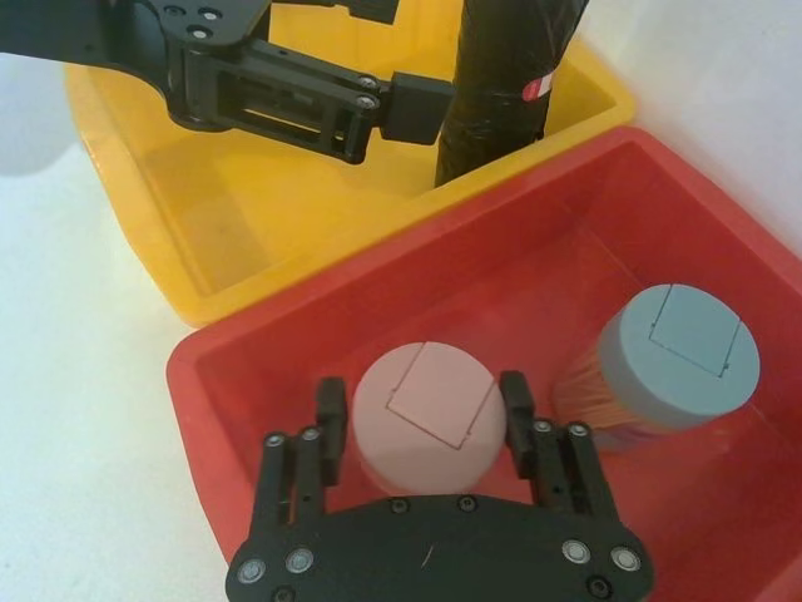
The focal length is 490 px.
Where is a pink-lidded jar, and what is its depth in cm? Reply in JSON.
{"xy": [426, 414], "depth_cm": 16.1}
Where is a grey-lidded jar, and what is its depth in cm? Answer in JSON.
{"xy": [677, 345], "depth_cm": 17.0}
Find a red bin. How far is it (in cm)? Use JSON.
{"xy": [251, 375], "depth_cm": 20.7}
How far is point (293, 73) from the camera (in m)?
0.124
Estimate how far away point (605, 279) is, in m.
0.273
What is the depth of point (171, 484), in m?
0.223
